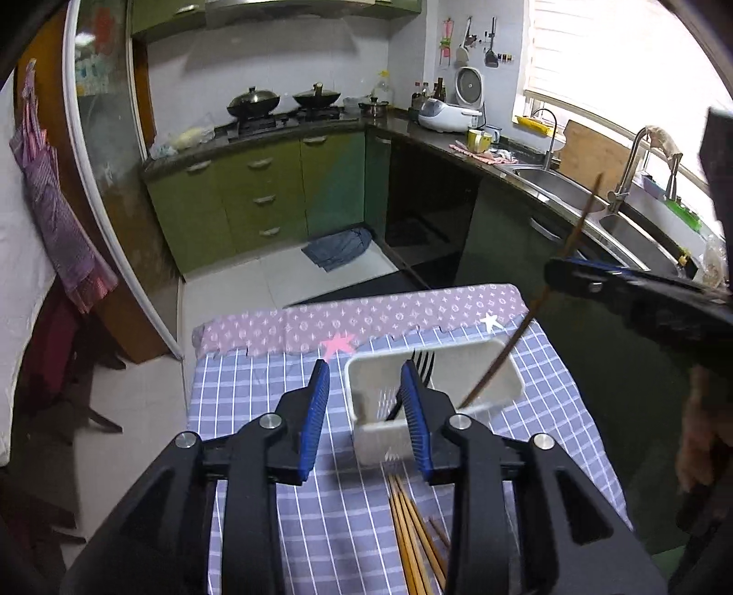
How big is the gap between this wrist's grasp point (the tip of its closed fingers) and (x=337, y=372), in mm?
271

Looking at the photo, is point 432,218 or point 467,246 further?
point 432,218

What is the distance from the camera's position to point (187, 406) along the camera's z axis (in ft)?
3.371

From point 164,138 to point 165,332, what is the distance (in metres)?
1.116

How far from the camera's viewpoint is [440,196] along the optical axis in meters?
1.124

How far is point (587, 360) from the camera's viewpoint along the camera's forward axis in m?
0.670

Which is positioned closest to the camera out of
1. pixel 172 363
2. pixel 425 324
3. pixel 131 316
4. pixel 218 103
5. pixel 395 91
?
pixel 425 324

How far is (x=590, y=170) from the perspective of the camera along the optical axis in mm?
826

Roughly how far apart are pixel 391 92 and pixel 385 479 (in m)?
2.309

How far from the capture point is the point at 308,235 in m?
1.811

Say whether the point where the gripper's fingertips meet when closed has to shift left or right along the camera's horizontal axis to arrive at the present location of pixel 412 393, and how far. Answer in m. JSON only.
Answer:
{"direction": "right", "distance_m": 0.018}

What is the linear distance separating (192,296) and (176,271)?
0.687 ft

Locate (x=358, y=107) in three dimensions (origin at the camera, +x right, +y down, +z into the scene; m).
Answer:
(-0.036, -1.310, 1.604)

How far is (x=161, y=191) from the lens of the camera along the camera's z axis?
1.128 meters

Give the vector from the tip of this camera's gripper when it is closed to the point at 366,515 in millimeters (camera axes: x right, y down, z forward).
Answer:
(4, 209, 121)

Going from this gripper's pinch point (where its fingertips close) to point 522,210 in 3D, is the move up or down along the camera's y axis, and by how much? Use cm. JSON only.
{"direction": "up", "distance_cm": 32.4}

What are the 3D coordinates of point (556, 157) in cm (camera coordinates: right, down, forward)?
(87.9, -64.9, 94.2)

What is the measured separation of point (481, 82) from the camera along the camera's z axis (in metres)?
1.068

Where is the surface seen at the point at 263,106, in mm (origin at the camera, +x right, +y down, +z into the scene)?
(-567, -1094, 1252)

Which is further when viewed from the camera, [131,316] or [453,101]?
[453,101]

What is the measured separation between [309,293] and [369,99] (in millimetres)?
1391

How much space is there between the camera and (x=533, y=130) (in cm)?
103.9

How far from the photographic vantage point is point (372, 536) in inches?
9.15

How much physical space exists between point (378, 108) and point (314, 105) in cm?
42.6

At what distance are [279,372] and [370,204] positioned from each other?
5.076 feet

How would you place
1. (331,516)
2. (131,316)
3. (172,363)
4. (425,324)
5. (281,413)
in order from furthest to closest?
(172,363) > (131,316) > (425,324) > (331,516) > (281,413)
